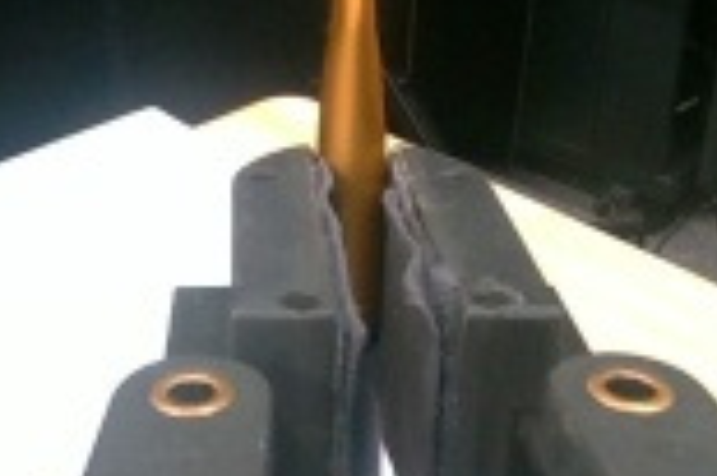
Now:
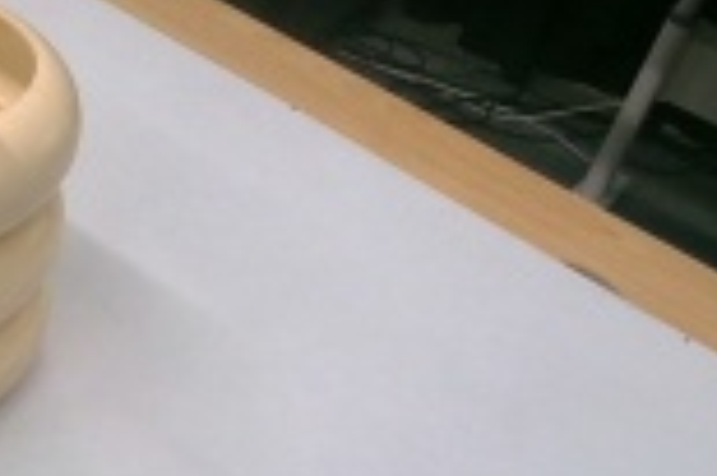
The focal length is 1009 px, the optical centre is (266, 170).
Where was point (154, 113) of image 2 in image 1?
out of view
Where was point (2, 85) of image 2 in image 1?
out of view
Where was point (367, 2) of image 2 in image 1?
out of view
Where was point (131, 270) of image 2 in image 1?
out of view
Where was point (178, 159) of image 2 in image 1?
out of view
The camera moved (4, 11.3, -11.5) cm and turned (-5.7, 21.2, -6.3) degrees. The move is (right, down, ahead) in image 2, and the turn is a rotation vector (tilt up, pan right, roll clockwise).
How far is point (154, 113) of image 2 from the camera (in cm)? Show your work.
Match in image 1: out of view, so can't triangulate
Estimated depth ≈ 44.8 cm
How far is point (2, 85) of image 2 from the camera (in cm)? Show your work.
Match in image 1: out of view, so can't triangulate
Estimated depth ≈ 29.3 cm
